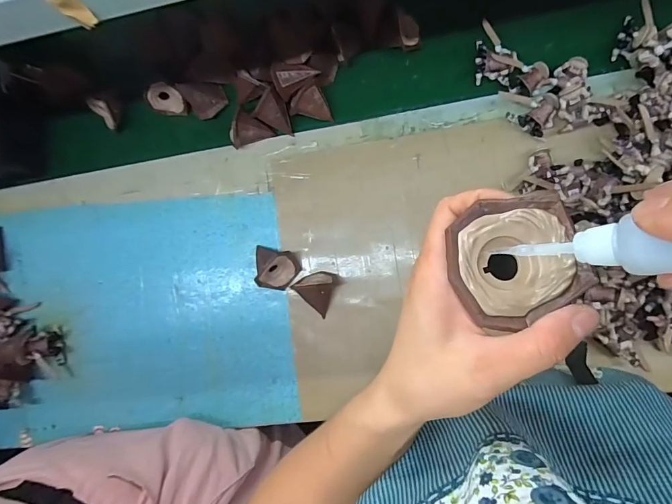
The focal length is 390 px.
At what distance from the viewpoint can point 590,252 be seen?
0.473ft

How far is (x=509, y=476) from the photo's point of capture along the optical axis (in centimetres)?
16.7

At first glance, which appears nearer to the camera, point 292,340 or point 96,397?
point 292,340

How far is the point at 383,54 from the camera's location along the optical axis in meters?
0.599

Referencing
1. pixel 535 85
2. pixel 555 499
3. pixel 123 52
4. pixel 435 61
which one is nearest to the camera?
pixel 555 499

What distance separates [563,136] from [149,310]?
694mm

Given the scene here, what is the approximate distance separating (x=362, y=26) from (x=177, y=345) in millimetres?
578

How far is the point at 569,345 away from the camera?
0.163 m

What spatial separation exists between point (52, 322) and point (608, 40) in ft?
3.223

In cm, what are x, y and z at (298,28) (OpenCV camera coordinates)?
(-5.4, -33.7, 60.2)

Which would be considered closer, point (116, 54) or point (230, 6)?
point (230, 6)

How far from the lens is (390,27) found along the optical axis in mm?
580

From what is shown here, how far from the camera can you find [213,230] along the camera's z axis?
2.155ft

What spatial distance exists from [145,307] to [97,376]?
0.461 ft

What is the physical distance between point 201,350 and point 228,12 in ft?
1.705

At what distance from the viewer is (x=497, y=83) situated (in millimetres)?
546

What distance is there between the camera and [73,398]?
2.368 ft

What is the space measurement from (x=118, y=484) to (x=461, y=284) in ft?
1.605

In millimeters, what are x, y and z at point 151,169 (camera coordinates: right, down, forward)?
(-304, -139, 695)

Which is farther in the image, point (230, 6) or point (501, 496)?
point (230, 6)

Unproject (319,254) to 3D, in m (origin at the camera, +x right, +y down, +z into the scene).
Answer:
(-0.022, 0.004, 0.617)

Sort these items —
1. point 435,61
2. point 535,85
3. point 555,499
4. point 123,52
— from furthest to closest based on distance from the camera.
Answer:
point 123,52 > point 435,61 > point 535,85 > point 555,499

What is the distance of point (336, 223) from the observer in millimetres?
609
